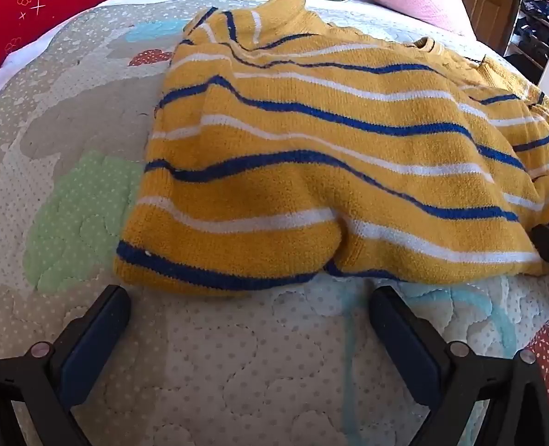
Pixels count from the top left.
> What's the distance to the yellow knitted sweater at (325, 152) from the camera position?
The depth is 9.7 centimetres.
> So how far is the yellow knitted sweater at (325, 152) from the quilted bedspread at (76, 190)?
Approximately 12.7 centimetres.
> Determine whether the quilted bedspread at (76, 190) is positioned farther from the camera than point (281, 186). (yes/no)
Yes
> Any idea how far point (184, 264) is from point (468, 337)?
They're about 11.9 centimetres apart.
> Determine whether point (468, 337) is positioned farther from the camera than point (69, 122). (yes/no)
No
